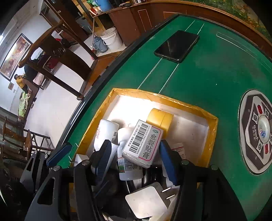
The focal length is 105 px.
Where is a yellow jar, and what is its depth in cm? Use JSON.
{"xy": [159, 118], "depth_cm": 13.5}
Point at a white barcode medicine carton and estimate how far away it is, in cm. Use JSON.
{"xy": [143, 141], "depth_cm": 11.7}
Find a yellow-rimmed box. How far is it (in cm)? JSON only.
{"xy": [210, 136], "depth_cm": 10.8}
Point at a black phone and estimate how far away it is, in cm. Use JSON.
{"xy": [178, 45], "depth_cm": 21.3}
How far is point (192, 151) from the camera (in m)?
0.14
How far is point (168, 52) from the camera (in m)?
0.21
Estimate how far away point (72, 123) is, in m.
0.23
